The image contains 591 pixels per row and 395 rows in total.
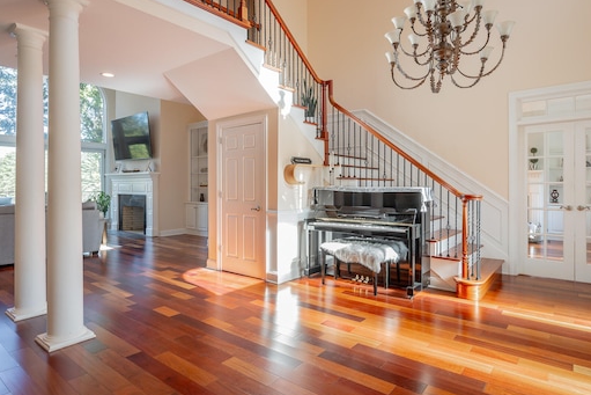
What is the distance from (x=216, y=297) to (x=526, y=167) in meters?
4.31

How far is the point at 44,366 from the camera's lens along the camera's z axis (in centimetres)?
247

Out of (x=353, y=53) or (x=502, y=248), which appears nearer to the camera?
(x=502, y=248)

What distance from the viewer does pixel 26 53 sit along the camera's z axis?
3.29 m

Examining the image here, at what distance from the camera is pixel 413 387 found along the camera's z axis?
218 centimetres

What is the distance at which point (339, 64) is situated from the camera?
253 inches

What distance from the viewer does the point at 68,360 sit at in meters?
2.55

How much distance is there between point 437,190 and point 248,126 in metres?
2.89

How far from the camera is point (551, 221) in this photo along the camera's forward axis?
472cm

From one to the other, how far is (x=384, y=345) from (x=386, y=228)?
1.62 meters

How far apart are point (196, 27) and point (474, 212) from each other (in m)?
4.13

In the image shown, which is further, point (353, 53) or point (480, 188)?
point (353, 53)

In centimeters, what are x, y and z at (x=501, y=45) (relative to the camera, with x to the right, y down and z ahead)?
(275, -202, 479)

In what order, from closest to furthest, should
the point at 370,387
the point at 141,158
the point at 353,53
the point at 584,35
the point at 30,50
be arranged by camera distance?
the point at 370,387
the point at 30,50
the point at 584,35
the point at 353,53
the point at 141,158

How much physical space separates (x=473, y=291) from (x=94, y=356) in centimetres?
355

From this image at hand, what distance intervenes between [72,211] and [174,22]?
1838 millimetres

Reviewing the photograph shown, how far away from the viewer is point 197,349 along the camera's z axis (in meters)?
2.71

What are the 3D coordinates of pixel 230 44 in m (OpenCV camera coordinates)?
(-0.67, -1.58, 3.75)

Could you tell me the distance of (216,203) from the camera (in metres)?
5.25

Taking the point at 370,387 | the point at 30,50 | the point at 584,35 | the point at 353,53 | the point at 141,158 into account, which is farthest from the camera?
the point at 141,158

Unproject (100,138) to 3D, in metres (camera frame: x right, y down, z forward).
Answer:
(-5.51, -1.66, 10.27)

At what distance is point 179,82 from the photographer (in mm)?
4647

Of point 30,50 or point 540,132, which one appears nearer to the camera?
point 30,50
